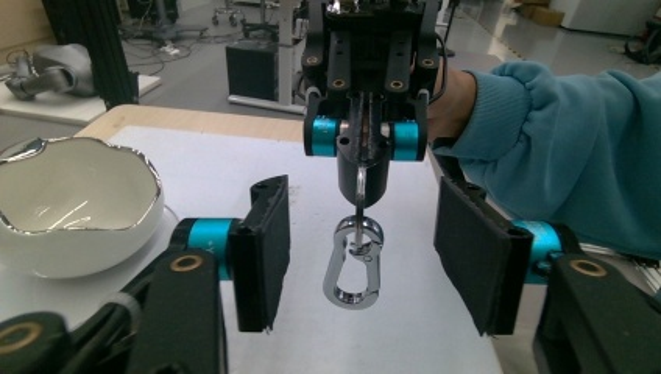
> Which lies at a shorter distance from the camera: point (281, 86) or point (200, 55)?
Point (281, 86)
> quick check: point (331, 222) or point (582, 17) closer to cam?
Point (331, 222)
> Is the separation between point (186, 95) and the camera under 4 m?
Yes
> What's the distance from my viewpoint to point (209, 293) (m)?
0.06 m
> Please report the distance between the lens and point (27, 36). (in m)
2.33 m
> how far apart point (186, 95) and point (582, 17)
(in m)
4.03 m
